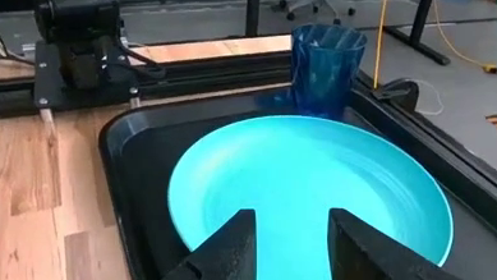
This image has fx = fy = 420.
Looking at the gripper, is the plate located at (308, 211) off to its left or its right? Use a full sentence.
The plate located at (308, 211) lies to the gripper's right.
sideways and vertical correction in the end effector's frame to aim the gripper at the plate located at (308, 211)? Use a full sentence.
The sideways and vertical offset from the gripper's axis to the plate located at (308, 211) is 38 mm right and 136 mm down.
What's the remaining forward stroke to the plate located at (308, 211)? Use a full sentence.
Depth-wise, along the approach, the plate located at (308, 211) lies in front of the fingers by 262 mm.
